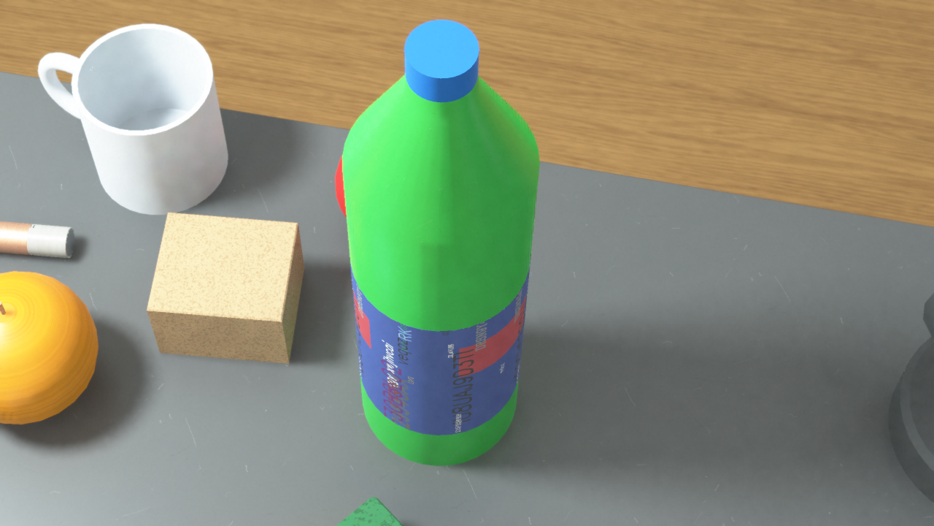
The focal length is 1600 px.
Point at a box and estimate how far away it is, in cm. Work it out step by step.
Position in the image: (227, 288)
Opposite edges: (153, 281), (299, 293)
Size in the image = sqrt((299 - 153)^2 + (293 - 281)^2) = 146 px
True size: about 8.3 cm
Depth = focal length * true size / size in the image = 1600 * 8.3 / 146 = 91.0 cm
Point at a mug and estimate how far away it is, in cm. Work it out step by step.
Position in the image: (144, 98)
Opposite edges: (88, 142), (216, 96)
Size in the image = sqrt((216 - 88)^2 + (142 - 96)^2) = 136 px
True size: about 7.9 cm
Depth = focal length * true size / size in the image = 1600 * 7.9 / 136 = 92.9 cm
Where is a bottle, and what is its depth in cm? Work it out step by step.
Position in the image: (440, 251)
Opposite edges: (350, 250), (532, 235)
Size in the image = sqrt((532 - 350)^2 + (250 - 235)^2) = 183 px
True size: about 8.5 cm
Depth = focal length * true size / size in the image = 1600 * 8.5 / 183 = 74.3 cm
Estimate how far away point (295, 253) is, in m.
0.908
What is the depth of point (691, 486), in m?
0.885
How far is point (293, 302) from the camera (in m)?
0.919
